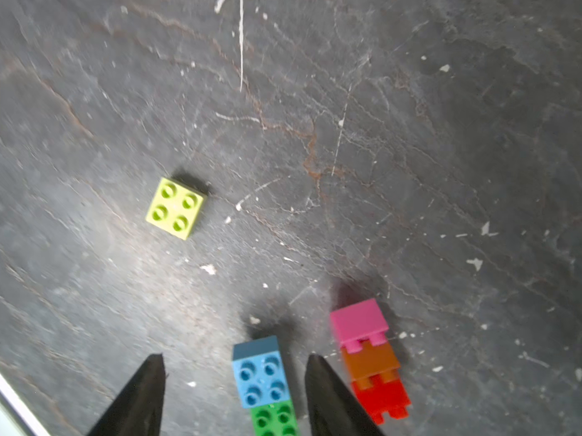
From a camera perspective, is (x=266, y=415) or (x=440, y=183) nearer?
(x=266, y=415)

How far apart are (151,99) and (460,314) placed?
277mm

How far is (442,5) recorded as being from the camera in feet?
0.69

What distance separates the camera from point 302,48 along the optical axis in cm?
20.1

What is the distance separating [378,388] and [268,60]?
224mm

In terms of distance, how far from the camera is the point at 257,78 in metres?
0.20

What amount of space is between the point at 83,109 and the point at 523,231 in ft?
1.10

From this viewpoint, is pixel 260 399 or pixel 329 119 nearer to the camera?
pixel 260 399

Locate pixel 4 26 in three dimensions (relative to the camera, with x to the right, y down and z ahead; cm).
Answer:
(-21.3, -13.4, 16.8)

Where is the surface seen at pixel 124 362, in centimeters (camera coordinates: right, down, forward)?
(-13.6, 11.0, 21.0)

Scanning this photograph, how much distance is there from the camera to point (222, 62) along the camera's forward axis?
0.19 metres

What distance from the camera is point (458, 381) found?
247 millimetres

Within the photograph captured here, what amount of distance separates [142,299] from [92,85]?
158mm

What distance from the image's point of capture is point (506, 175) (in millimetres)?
232

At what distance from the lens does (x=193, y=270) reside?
0.685 feet

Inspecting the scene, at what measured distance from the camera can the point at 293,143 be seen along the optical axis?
0.682ft

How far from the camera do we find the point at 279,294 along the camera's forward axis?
0.22 m

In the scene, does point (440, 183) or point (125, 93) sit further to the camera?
point (440, 183)

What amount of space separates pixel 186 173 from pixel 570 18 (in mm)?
281

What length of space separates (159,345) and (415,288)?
0.20m

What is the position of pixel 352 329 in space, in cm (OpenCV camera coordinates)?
(3.8, 6.8, 19.6)
